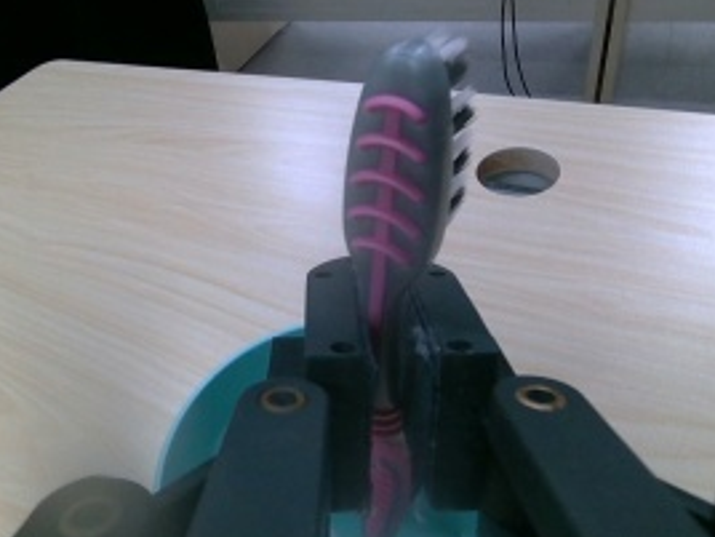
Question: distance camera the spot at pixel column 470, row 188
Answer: 36.2 cm

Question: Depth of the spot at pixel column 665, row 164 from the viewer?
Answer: 35.1 cm

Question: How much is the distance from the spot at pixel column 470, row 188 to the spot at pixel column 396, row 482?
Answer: 28.5 cm

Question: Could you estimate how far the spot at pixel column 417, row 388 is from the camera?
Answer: 8.6 cm

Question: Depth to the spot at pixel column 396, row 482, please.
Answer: 9.7 cm

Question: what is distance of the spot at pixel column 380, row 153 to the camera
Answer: 8.3 cm

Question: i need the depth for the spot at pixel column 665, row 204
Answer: 32.7 cm

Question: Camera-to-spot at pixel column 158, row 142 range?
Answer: 46.5 cm

